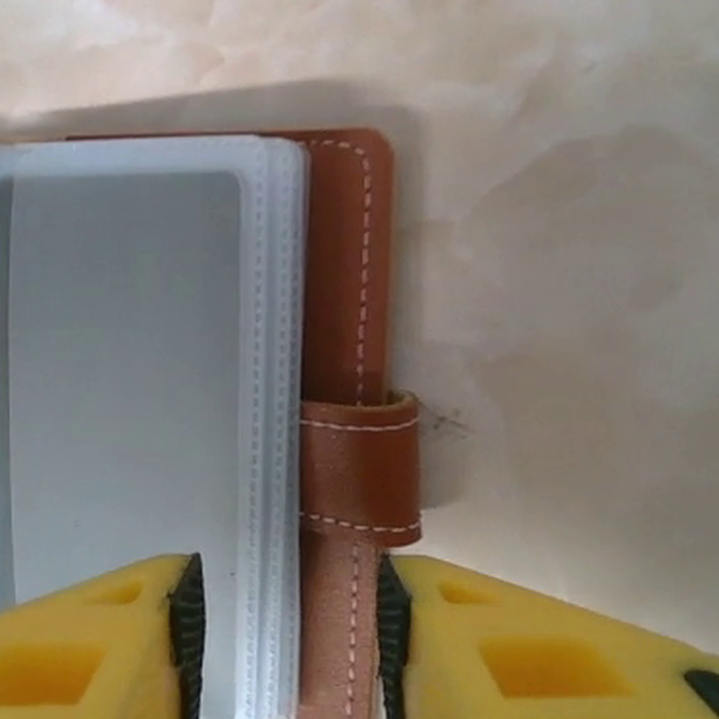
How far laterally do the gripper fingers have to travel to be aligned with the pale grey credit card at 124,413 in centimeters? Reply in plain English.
Something like 2.7cm to the left.
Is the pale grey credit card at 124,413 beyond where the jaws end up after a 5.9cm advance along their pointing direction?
No.
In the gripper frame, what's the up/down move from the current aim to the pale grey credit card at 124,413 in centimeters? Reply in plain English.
Just 0.3cm up.
